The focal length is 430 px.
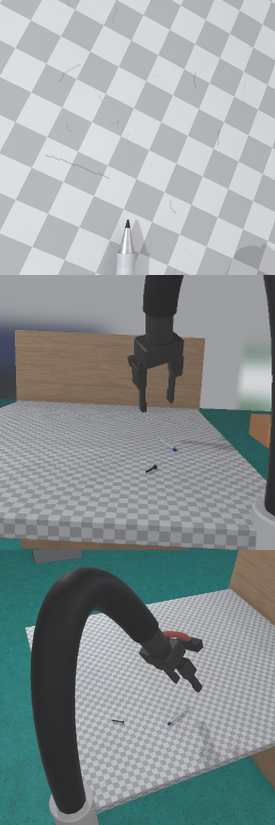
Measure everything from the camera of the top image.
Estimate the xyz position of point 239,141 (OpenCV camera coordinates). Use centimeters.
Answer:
(4.7, 0.2, 19.8)

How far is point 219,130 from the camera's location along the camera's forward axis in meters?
0.196

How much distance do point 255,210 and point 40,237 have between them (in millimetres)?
95

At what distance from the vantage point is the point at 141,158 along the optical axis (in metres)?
0.185

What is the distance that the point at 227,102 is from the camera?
7.81 inches

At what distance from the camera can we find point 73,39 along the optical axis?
18.3cm

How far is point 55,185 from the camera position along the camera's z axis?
0.174m

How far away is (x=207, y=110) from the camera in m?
0.195

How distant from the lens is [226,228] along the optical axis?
19.1 centimetres

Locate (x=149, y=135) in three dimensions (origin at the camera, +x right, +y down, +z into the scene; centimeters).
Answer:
(0.5, -0.1, 18.7)

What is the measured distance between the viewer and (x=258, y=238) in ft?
0.638

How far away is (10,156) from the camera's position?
17.1cm

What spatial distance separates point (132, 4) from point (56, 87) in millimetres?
51

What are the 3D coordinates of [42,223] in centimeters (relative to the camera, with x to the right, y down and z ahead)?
(-3.7, 3.3, 17.2)
